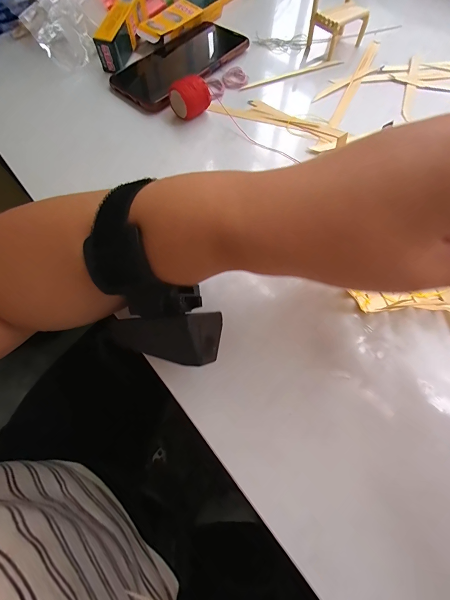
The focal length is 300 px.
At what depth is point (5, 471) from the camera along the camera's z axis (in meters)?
0.30

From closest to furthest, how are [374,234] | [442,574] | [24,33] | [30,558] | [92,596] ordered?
[374,234] < [442,574] < [30,558] < [92,596] < [24,33]

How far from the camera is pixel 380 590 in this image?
17.9 centimetres

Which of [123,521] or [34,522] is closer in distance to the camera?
[34,522]

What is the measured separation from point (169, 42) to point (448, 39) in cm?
35.4

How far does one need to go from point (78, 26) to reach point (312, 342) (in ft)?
1.41

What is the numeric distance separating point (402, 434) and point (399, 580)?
0.236ft

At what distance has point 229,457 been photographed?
0.641 feet

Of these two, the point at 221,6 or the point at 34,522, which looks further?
the point at 221,6

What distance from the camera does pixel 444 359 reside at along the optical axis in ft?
0.73

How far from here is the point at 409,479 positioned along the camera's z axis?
0.20 meters

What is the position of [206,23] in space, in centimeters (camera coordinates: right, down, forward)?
(-2.4, -36.2, 35.7)

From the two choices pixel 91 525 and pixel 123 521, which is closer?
pixel 91 525

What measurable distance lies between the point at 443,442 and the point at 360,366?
0.206 ft

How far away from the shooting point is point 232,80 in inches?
12.68

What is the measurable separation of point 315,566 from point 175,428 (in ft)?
1.07

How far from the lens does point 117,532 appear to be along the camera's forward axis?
14.83 inches

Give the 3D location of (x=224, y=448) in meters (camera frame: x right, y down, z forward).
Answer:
(-0.001, 0.091, 0.197)

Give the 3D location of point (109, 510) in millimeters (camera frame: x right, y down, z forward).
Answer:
(-146, 258, 393)

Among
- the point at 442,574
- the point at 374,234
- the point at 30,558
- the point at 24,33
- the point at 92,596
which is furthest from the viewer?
the point at 24,33

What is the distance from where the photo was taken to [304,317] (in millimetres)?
226

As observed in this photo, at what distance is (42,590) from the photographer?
22.2 centimetres

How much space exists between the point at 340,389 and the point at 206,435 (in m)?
0.09
